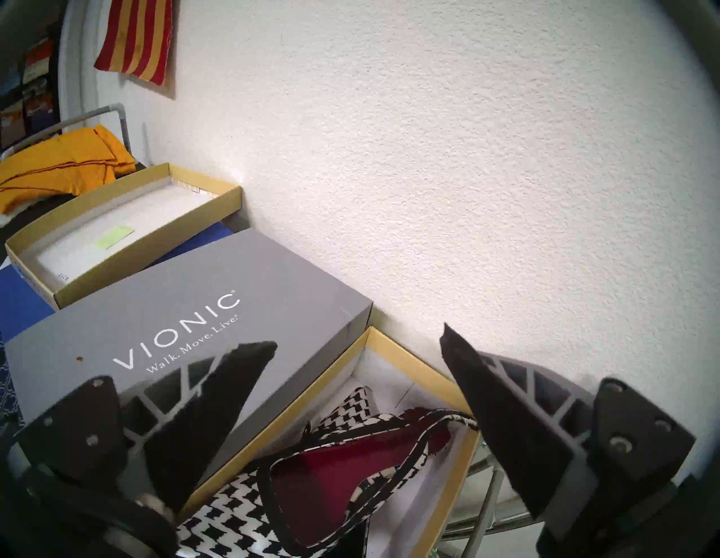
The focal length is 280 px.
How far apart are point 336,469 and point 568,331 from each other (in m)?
0.243

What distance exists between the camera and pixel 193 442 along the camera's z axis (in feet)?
0.214

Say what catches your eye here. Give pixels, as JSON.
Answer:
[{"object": "houndstooth shoe", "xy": [331, 479]}]

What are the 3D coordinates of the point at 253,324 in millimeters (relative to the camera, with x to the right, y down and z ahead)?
(-88, 43, 231)

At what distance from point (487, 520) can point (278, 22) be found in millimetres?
577

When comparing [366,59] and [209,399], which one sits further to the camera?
[366,59]

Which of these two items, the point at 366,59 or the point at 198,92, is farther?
the point at 198,92

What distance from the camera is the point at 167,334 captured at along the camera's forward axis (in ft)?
0.655

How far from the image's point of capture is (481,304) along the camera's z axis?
273 millimetres

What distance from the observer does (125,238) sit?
11.84 inches

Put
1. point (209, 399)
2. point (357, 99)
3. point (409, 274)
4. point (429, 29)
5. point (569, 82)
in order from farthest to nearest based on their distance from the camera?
point (409, 274) > point (357, 99) > point (429, 29) > point (569, 82) > point (209, 399)

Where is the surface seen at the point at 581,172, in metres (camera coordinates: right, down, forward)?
(0.168, -0.075, 0.178)

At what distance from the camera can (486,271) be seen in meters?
0.255

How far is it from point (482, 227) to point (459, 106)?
10.4 cm

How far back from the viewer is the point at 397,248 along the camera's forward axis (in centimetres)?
30.0

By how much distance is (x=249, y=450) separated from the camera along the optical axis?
0.188m

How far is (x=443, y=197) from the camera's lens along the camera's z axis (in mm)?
247

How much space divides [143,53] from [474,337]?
0.720m
